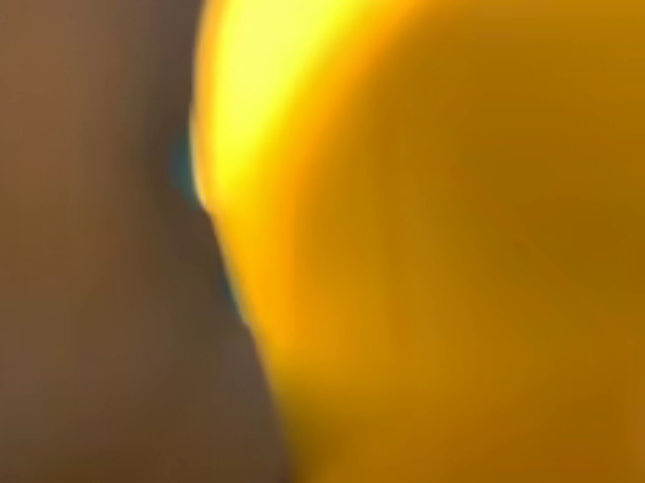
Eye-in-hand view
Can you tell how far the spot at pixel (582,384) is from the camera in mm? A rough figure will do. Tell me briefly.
Roughly 77 mm from the viewpoint.
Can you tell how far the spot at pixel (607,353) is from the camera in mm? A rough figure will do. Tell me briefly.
Roughly 77 mm from the viewpoint.
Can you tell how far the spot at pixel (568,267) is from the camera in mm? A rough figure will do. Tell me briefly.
Roughly 77 mm from the viewpoint.
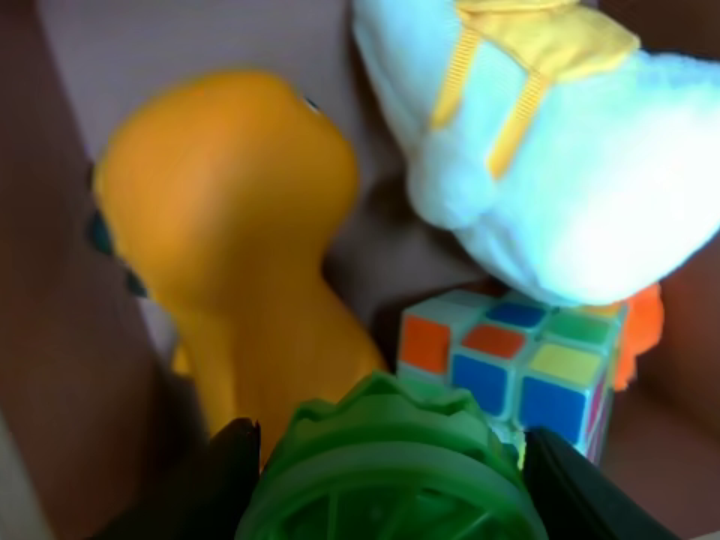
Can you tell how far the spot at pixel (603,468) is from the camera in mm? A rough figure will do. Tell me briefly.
Roughly 155 mm from the viewpoint.
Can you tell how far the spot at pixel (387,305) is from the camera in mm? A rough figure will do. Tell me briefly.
Roughly 188 mm from the viewpoint.
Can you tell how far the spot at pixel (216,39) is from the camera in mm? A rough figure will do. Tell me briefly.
Roughly 169 mm from the viewpoint.
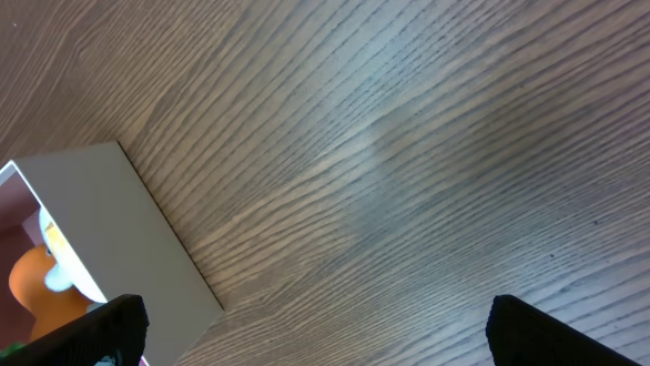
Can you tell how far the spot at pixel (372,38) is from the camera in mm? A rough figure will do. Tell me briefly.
Roughly 245 mm from the viewpoint.
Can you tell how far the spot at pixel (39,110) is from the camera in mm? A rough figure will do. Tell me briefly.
Roughly 342 mm from the viewpoint.
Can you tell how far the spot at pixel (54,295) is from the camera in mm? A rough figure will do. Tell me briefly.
Roughly 328 mm from the viewpoint.
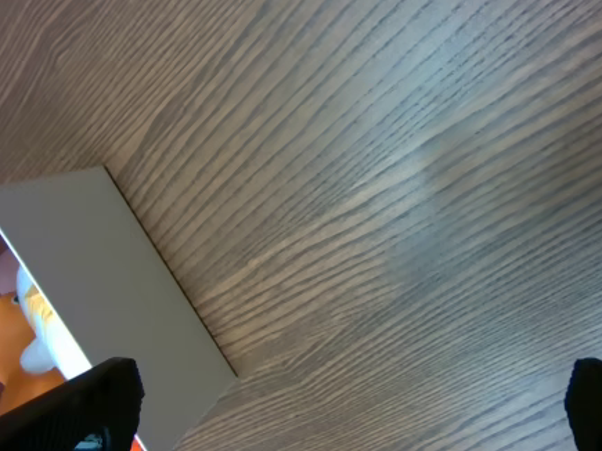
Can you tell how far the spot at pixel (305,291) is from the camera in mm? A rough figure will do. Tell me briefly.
Roughly 308 mm from the viewpoint.
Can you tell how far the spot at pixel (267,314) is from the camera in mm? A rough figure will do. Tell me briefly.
Roughly 326 mm from the viewpoint.
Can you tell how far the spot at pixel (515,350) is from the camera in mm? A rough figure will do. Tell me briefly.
Roughly 260 mm from the viewpoint.
